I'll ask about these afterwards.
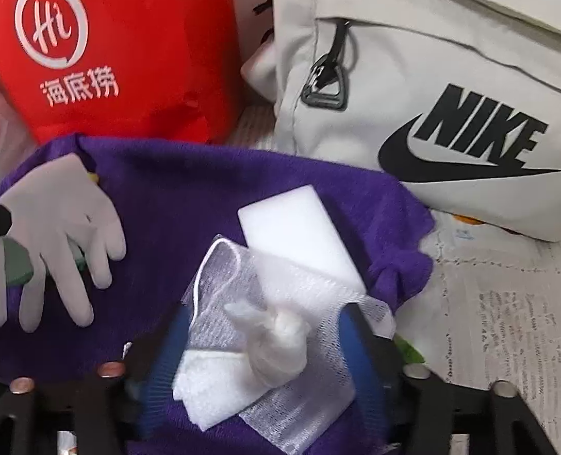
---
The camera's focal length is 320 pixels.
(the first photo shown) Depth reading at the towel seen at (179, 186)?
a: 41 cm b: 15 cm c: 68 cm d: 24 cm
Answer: d
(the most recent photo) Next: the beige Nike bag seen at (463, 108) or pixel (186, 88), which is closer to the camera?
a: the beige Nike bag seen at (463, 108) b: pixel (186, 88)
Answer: a
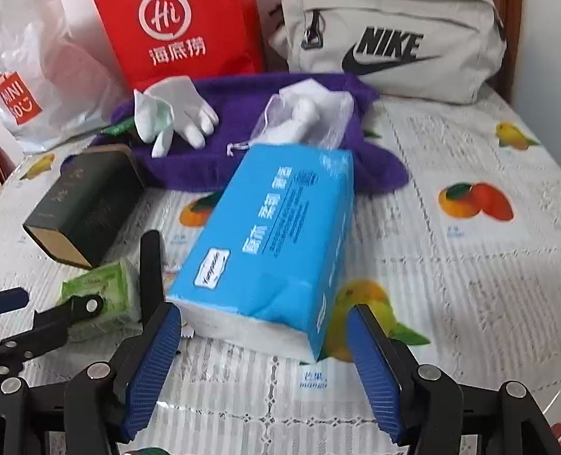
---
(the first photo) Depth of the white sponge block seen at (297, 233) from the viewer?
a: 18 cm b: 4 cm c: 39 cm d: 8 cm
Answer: a
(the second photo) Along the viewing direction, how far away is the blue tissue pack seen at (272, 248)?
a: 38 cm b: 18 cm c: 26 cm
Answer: b
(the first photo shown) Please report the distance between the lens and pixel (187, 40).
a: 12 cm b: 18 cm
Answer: b
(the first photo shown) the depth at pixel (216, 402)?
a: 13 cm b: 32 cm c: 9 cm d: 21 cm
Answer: a
